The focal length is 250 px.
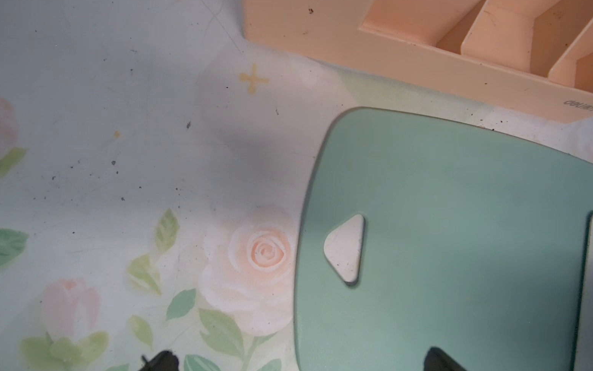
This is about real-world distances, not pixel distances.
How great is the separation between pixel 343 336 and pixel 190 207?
0.162m

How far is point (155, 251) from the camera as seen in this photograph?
19.7 centimetres

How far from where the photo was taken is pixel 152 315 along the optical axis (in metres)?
0.194

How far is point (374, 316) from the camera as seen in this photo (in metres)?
0.215

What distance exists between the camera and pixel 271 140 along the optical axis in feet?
0.702

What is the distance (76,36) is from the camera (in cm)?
20.0

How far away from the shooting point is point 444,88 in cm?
22.3

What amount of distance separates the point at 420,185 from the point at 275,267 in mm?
146

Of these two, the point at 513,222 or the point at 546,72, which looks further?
the point at 513,222

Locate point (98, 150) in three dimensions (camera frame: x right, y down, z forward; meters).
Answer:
(-0.148, -0.024, 0.196)

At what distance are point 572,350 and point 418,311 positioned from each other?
178 mm

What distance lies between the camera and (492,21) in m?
0.219

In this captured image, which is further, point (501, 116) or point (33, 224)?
point (501, 116)

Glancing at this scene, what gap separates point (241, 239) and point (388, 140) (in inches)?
5.94

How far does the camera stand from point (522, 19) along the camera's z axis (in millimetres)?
222

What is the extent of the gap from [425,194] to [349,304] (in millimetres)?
114

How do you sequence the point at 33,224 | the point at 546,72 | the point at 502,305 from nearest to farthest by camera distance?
1. the point at 33,224
2. the point at 546,72
3. the point at 502,305

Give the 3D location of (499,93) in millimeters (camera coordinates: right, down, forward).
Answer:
(174, -73, 216)

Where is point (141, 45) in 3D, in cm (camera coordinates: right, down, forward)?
(-12.0, -10.0, 20.5)

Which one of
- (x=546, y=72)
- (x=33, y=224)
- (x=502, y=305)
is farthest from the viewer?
(x=502, y=305)

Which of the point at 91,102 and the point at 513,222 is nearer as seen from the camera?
the point at 91,102

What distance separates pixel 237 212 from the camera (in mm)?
207

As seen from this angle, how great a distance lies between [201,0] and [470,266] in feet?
1.042
